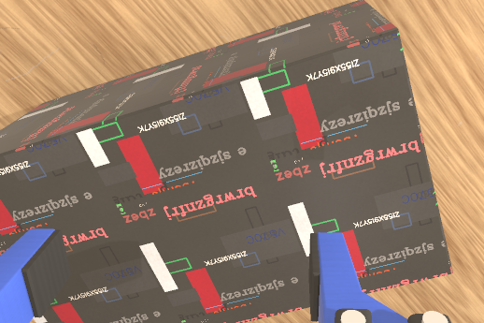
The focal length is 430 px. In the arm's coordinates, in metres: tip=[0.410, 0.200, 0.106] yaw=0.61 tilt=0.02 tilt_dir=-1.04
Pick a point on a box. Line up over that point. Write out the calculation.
Box: at (224, 182)
Where the gripper would land: (209, 192)
Offset right in the picture ~ 0.005 m
Offset up in the picture ~ 0.004 m
Picture right, in the arm's axes = (cos(yaw), sin(yaw)) = (cos(0.61), sin(0.61)) = (0.820, 0.573)
Picture up, in the arm's axes = (-sin(yaw), cos(yaw)) = (-0.573, 0.820)
Move = offset right * picture right + offset up * picture up = 0.005 * (0.820, 0.573) + 0.004 * (-0.573, 0.820) = (0.002, 0.006) m
New position = tip + move = (0.410, 0.200) + (0.002, 0.006) = (0.412, 0.206) m
Length of the move = sqrt(0.002**2 + 0.006**2) = 0.006 m
Lined up before the move (within 0.02 m)? 0.006 < 0.02, so yes
